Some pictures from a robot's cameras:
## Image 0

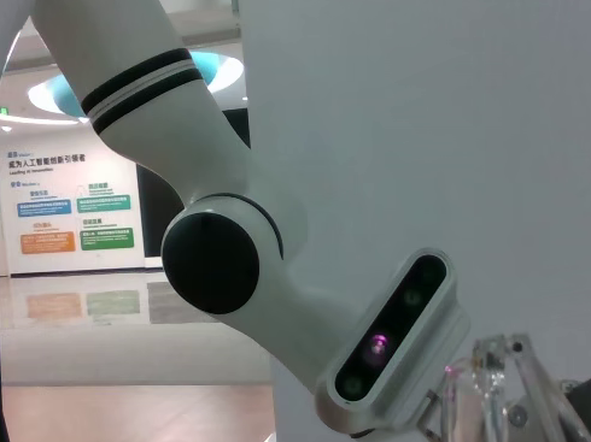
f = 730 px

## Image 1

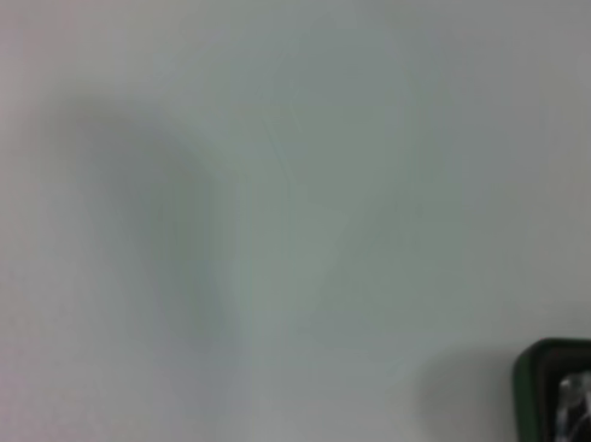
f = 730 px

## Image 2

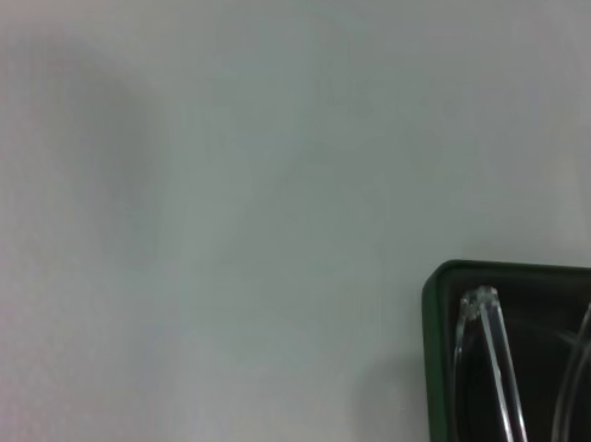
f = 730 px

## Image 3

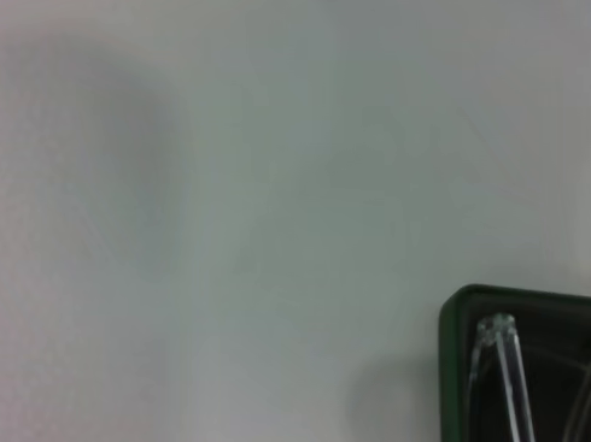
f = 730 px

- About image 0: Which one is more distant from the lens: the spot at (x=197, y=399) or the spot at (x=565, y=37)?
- the spot at (x=197, y=399)
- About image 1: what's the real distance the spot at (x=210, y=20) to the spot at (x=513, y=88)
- approx. 0.12 meters
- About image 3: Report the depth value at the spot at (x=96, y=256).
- approx. 0.24 meters
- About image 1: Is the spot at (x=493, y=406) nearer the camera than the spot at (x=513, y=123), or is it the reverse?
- the spot at (x=493, y=406)
